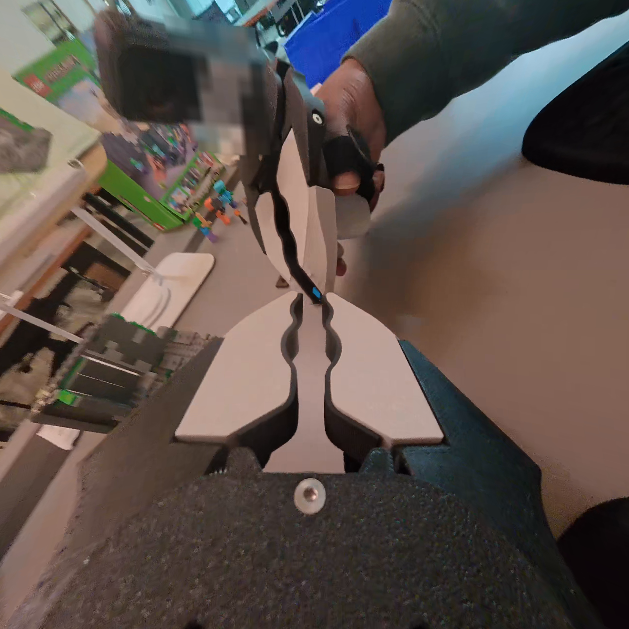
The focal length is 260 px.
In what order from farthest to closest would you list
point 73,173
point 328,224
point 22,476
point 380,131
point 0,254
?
point 22,476 → point 73,173 → point 0,254 → point 380,131 → point 328,224

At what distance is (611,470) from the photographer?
0.386 feet

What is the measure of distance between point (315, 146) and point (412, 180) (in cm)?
18.6

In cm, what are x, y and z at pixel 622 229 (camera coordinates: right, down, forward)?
(19.2, -5.3, 16.4)

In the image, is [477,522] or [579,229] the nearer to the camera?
[477,522]

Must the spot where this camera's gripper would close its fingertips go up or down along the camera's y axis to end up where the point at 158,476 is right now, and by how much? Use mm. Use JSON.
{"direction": "down", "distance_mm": 43}

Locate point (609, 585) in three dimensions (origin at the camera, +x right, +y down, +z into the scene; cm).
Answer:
(10.4, 9.6, 9.3)

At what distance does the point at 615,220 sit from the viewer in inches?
6.66

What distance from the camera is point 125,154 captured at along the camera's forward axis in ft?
1.475

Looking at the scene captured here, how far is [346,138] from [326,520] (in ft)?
0.552

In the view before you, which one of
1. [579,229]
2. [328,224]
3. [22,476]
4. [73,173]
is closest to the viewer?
[328,224]

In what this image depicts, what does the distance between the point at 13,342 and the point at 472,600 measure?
1.913 m

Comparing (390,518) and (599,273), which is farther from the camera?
(599,273)

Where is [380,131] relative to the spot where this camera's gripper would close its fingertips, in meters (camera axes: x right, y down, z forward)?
(0.055, -0.140, 0.072)

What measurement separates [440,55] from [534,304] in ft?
0.606

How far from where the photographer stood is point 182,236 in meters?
0.513

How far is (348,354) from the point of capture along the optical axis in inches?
3.47

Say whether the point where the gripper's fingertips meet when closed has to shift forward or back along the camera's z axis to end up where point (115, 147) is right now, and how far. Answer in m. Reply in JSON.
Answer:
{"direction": "forward", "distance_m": 0.296}

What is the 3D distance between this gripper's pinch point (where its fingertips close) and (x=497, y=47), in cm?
22.8

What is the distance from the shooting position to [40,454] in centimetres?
34.7

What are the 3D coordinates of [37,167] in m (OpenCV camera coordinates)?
(-0.309, -0.164, 0.294)

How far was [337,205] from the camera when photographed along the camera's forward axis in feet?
0.516

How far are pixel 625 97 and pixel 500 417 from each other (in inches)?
9.82

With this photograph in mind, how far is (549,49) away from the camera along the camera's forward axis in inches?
11.30

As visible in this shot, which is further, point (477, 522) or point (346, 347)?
point (346, 347)

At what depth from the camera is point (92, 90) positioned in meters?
0.415

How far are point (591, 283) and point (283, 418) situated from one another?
0.200m
